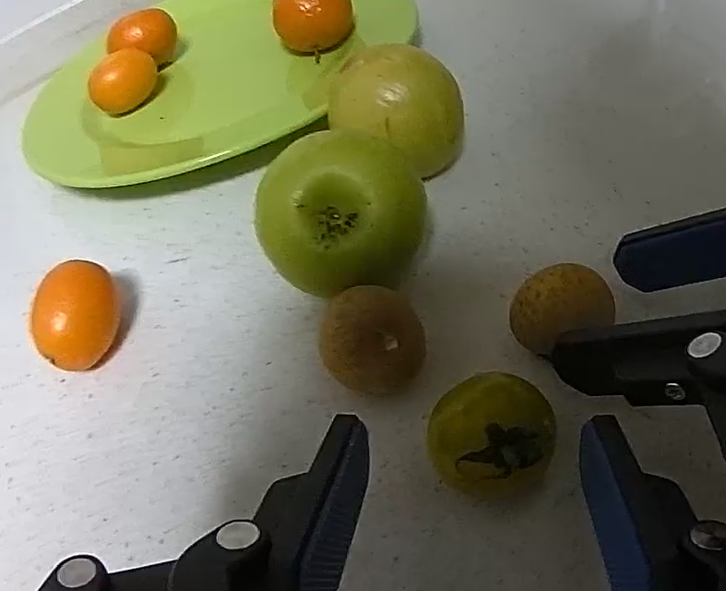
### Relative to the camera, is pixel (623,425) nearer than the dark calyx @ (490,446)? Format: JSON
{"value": false}

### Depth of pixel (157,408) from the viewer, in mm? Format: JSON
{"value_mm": 165}

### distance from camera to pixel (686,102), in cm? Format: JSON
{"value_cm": 22.4}

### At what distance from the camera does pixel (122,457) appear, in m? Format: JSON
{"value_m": 0.156}

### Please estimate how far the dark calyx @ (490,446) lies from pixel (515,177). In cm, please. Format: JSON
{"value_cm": 12.0}

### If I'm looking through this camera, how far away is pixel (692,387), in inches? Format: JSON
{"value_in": 3.9}

